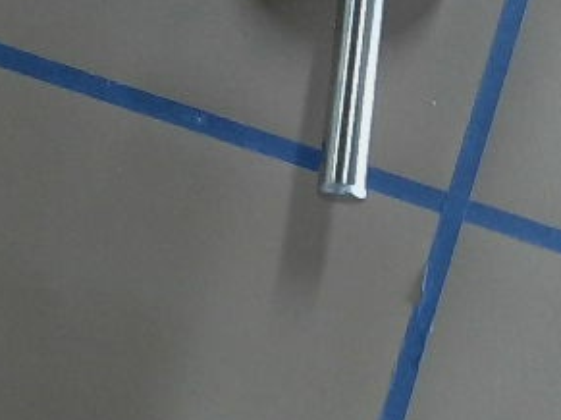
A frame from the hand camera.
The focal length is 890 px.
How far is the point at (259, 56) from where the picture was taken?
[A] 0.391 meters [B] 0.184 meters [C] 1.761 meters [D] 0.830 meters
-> [A] 0.391 meters
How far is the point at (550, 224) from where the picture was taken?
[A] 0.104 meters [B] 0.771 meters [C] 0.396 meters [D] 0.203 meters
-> [C] 0.396 meters
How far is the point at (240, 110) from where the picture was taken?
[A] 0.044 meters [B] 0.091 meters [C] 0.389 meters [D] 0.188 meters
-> [C] 0.389 meters
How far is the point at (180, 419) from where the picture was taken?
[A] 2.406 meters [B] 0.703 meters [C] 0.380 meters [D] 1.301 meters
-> [C] 0.380 meters
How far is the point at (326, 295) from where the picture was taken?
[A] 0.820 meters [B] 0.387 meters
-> [B] 0.387 meters
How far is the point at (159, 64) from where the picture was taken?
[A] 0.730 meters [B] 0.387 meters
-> [B] 0.387 meters
